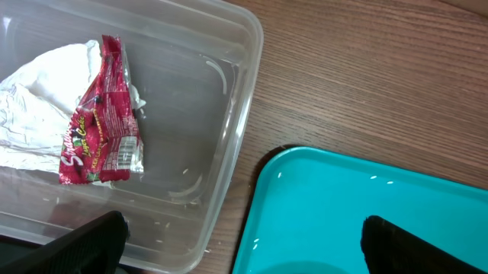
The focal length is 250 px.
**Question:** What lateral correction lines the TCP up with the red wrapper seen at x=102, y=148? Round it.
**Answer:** 13cm left.

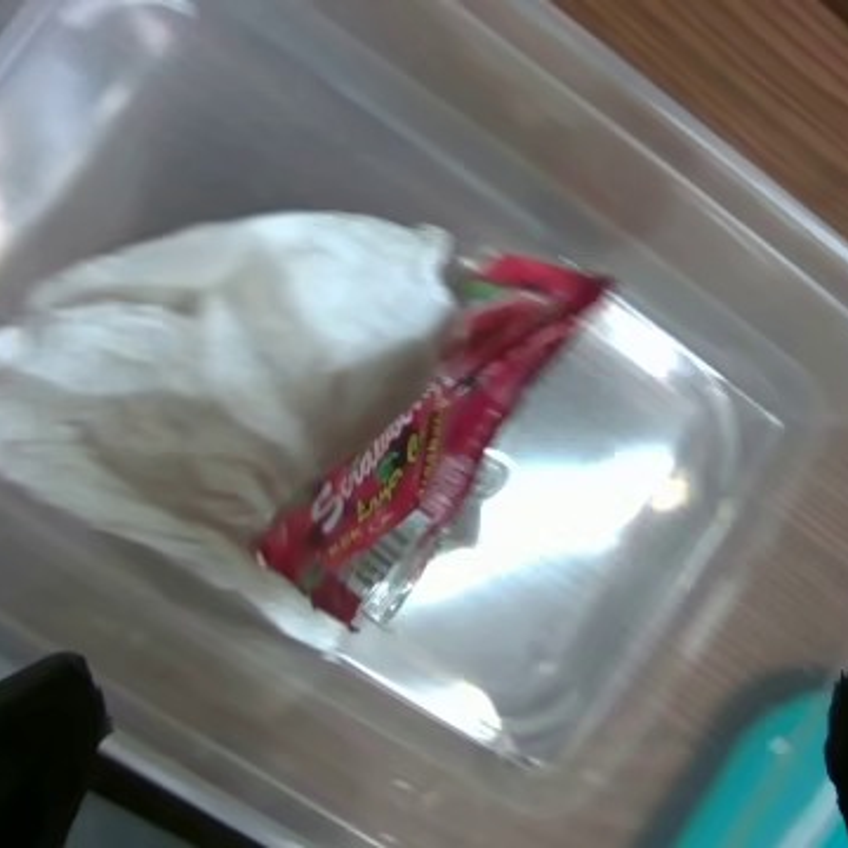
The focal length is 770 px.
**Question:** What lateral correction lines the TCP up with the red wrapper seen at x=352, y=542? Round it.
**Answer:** 3cm left.

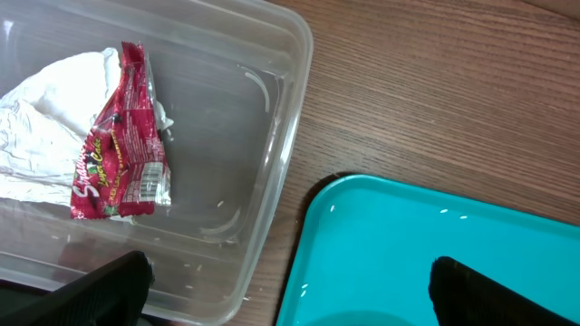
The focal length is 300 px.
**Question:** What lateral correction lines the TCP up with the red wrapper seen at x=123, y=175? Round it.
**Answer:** 13cm left.

